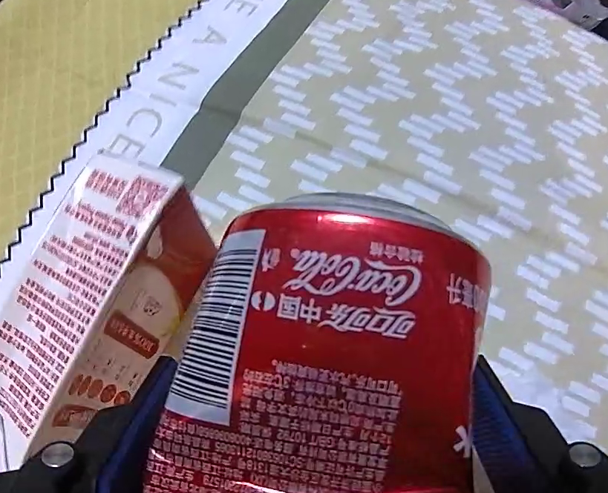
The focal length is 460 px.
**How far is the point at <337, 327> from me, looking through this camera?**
3.0 in.

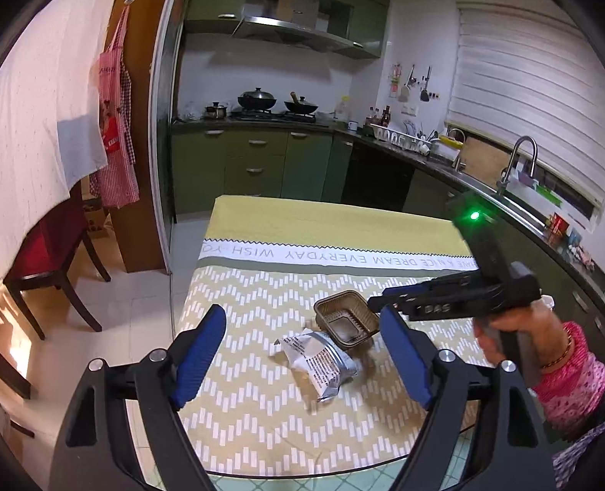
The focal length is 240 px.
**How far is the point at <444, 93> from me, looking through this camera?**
51.5 in.

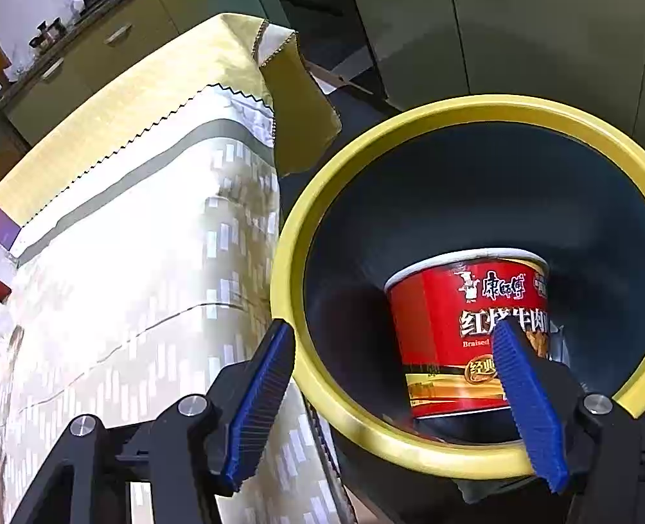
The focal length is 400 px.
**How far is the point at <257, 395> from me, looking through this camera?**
3.5 in.

